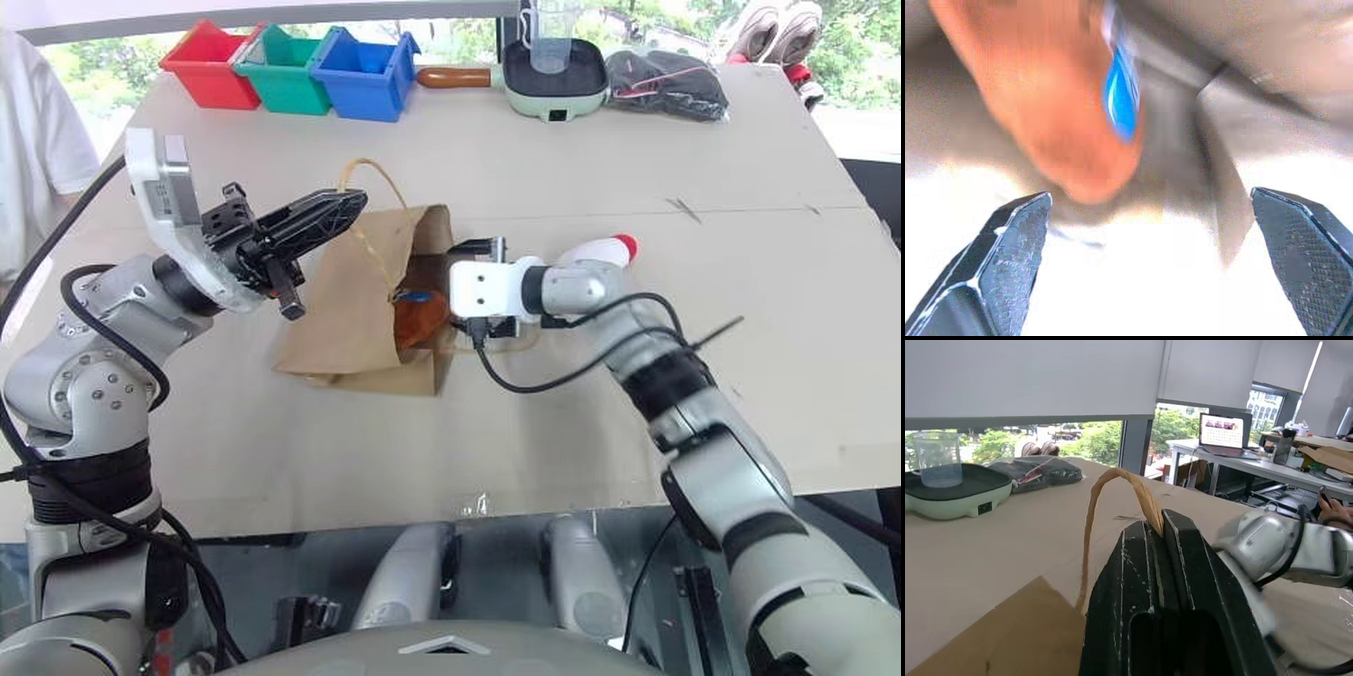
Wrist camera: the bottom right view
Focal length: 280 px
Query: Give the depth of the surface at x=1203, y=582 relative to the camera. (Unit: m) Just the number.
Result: 0.062
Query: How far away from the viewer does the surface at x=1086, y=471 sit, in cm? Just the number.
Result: 75.9
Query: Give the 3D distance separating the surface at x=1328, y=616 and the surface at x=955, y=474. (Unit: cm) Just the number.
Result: 62.8
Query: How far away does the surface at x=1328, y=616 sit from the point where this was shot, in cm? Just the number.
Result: 34.2
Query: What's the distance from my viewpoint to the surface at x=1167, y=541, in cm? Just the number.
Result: 7.7
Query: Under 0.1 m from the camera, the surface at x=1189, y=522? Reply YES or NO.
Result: YES.
